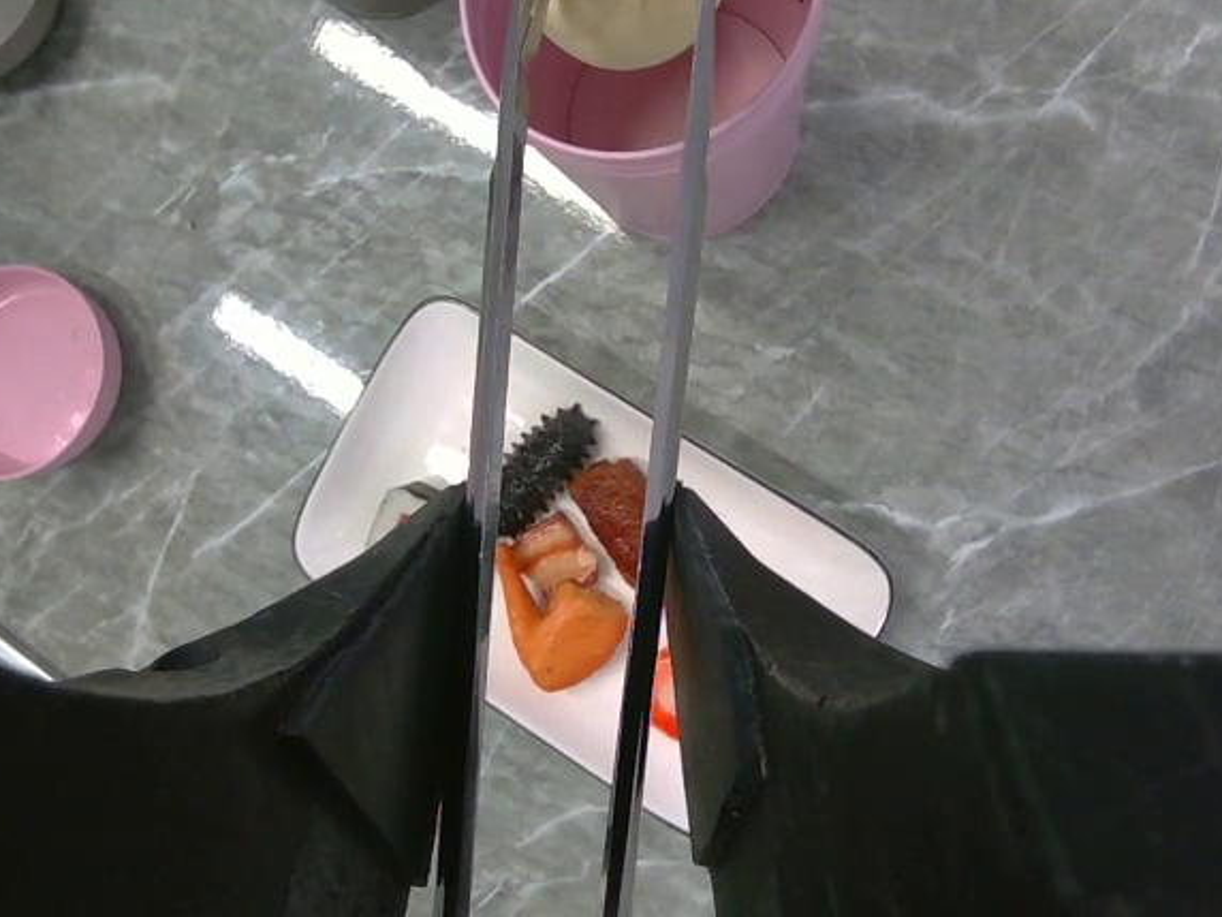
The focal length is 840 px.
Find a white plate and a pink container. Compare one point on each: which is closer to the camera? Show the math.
White plate: at (402, 434), depth ~ 40.1 cm
Pink container: at (13, 360), depth ~ 45.0 cm
Depths: 40.1 < 45.0
Closer: white plate
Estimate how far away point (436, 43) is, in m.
0.407
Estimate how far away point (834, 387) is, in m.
0.381
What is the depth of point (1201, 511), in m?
0.355
